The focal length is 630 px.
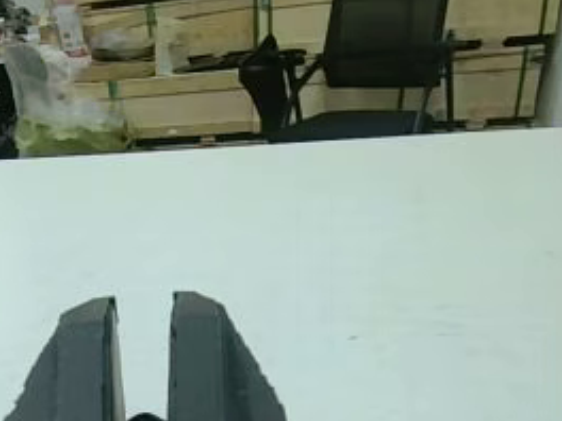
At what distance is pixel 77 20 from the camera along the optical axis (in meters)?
2.71

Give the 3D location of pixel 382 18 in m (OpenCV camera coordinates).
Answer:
(0.296, -0.584, 2.237)

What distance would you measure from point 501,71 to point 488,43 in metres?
0.11

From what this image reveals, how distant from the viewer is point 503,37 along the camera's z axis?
2596 mm

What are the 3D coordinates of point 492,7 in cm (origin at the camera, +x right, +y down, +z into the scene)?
(70.7, -67.9, 256.5)

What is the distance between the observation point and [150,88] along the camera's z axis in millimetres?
2493

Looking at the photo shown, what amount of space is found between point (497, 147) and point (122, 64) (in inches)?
84.10

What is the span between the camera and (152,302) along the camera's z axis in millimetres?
334

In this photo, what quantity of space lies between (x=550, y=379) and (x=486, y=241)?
152 mm

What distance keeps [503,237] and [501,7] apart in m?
2.34

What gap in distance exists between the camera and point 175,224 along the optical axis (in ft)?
1.50

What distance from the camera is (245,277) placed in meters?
0.36

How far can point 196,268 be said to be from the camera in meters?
0.38

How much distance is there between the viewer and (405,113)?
2256 mm

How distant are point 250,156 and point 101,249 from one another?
253 mm

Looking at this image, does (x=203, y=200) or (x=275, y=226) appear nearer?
(x=275, y=226)

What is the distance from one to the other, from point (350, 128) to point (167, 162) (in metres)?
1.55

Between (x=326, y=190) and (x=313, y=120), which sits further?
(x=313, y=120)

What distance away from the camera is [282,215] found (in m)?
0.46

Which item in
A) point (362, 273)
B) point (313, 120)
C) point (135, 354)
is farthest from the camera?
point (313, 120)

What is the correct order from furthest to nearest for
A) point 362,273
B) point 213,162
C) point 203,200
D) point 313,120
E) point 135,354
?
1. point 313,120
2. point 213,162
3. point 203,200
4. point 362,273
5. point 135,354

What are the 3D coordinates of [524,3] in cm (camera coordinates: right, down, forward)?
(80.6, -68.3, 255.6)

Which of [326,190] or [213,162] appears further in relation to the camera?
[213,162]
